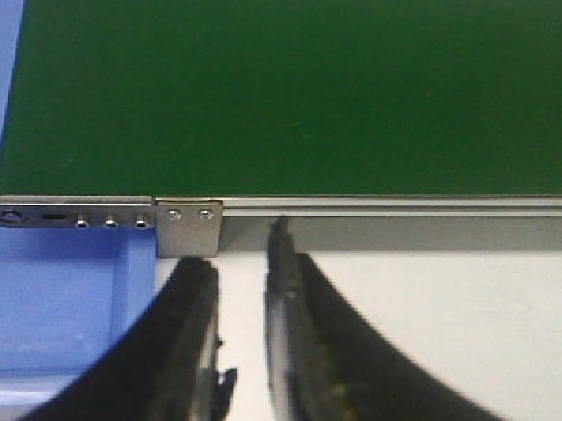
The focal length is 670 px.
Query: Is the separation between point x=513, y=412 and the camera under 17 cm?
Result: no
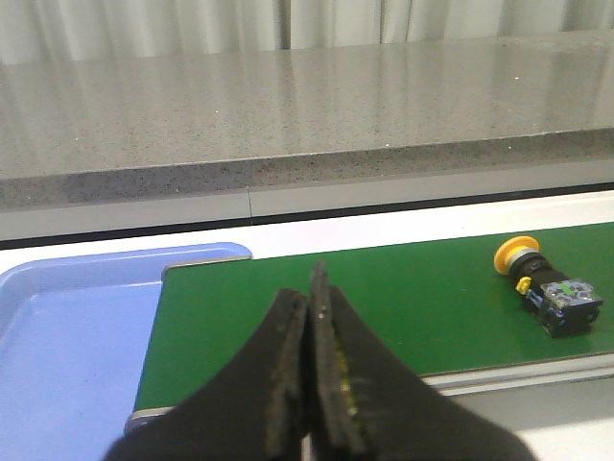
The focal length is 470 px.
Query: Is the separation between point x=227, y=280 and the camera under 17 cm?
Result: no
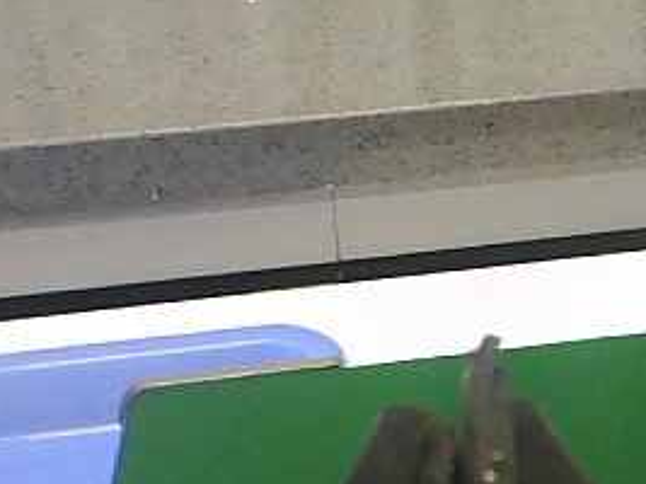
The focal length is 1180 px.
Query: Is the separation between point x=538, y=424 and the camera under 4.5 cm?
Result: no
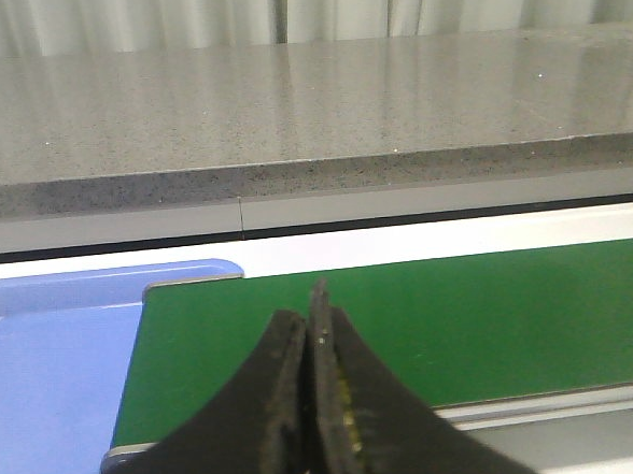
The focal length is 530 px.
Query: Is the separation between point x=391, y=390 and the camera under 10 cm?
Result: yes
